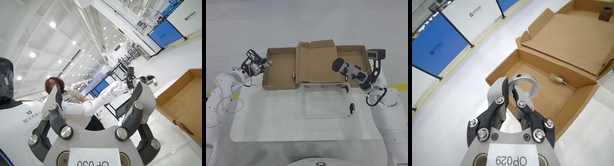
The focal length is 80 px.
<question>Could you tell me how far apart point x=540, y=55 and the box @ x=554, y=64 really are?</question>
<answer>0.06 m.</answer>
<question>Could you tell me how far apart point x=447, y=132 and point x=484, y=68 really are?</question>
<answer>1.37 m.</answer>
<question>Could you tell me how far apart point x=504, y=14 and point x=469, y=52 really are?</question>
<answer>1.75 m.</answer>
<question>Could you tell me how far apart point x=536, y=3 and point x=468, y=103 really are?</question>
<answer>3.25 m.</answer>
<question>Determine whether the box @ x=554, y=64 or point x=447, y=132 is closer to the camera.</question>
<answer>The box @ x=554, y=64.</answer>
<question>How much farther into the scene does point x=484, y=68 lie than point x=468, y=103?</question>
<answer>0.25 m.</answer>
